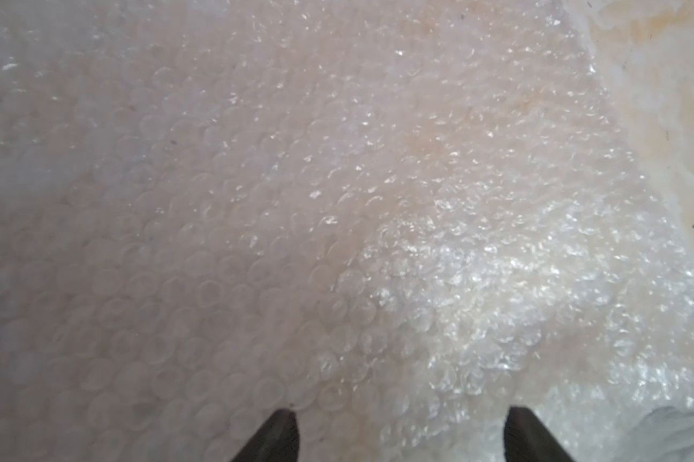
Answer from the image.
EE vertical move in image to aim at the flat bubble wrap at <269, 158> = up
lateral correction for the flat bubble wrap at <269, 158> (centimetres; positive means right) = -5.0
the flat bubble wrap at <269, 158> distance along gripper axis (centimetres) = 7.4
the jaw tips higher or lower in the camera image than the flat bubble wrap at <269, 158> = lower
